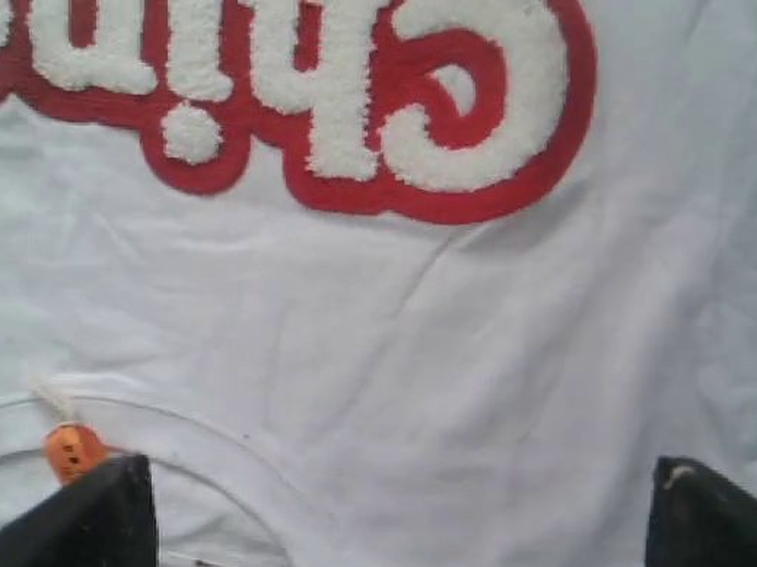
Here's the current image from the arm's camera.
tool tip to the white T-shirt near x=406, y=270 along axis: 13 centimetres.
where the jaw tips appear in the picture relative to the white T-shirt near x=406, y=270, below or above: Below.
